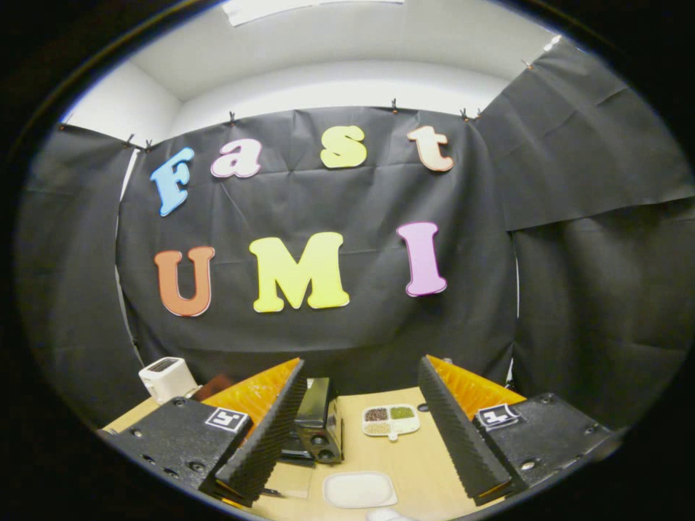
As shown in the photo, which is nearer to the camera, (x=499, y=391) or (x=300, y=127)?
(x=499, y=391)

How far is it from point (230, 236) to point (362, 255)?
503 mm

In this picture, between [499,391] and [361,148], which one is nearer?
[499,391]

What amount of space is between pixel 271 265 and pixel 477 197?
2.991 feet

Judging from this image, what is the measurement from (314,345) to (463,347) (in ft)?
1.99

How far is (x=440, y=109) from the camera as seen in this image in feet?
3.09

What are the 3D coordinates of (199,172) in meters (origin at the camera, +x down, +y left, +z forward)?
(-0.419, 0.622, 0.750)

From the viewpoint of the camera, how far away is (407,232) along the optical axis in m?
0.85

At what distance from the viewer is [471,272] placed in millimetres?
847

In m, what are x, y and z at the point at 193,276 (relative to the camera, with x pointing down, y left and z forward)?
(0.062, 0.587, 0.735)

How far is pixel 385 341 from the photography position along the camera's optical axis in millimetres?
797

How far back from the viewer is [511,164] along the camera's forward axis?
2.430 feet

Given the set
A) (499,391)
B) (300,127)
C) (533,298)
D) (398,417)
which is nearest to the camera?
(499,391)

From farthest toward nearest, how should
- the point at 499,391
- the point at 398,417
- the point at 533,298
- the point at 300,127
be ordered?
the point at 300,127
the point at 533,298
the point at 398,417
the point at 499,391

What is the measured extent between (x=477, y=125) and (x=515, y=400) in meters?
1.36

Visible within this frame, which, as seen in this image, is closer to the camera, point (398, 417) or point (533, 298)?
point (398, 417)

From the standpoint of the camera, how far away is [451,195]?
86.0 cm

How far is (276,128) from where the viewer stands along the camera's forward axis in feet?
2.79

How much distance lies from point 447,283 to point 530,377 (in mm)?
651

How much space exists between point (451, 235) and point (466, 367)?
0.64 meters

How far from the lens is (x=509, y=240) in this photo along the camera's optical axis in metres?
0.86

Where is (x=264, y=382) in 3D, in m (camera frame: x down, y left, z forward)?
(0.079, 0.049, 0.110)

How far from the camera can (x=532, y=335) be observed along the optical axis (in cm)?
69.2
